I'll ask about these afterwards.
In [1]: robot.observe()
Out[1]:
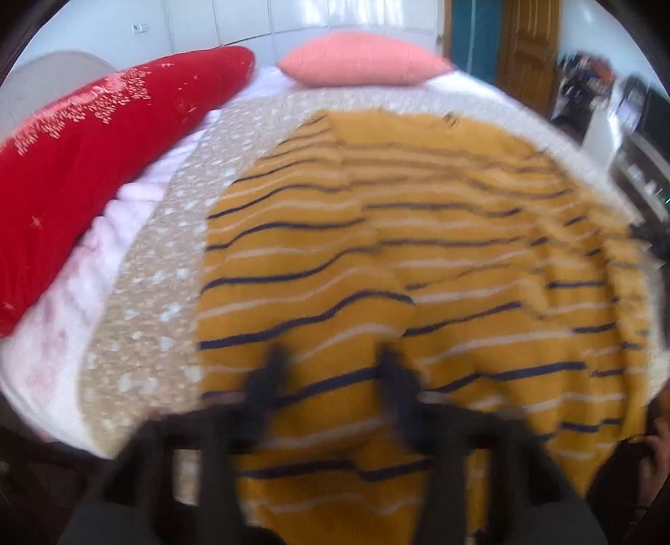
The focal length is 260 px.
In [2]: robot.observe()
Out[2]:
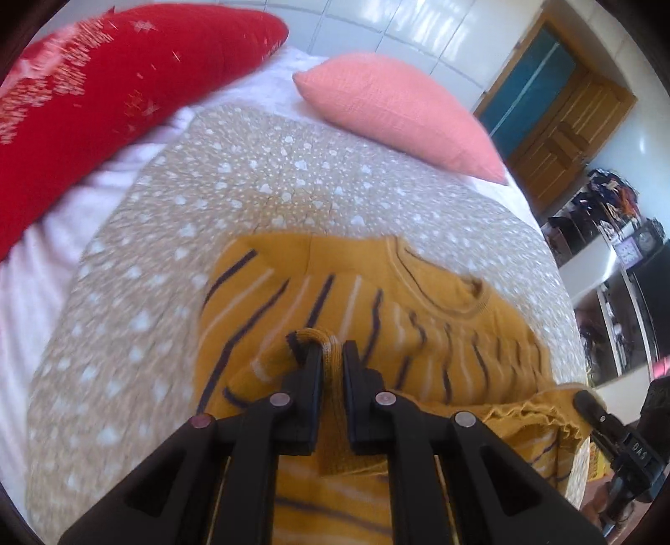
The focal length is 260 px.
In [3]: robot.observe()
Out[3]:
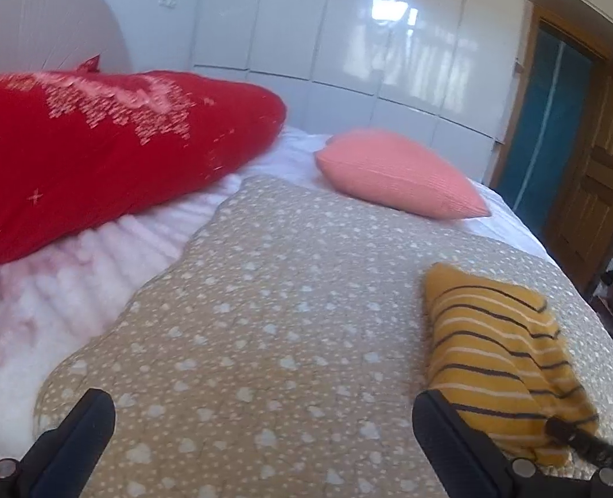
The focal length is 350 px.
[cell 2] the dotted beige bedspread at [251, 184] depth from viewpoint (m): 0.259
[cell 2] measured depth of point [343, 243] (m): 0.235
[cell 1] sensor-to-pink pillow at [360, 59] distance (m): 0.407
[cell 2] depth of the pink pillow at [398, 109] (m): 0.324
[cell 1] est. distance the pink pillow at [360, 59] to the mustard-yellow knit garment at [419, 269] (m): 0.534
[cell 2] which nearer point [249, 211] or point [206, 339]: point [206, 339]
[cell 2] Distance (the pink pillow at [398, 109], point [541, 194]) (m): 2.496
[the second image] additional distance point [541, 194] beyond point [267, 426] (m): 1.717
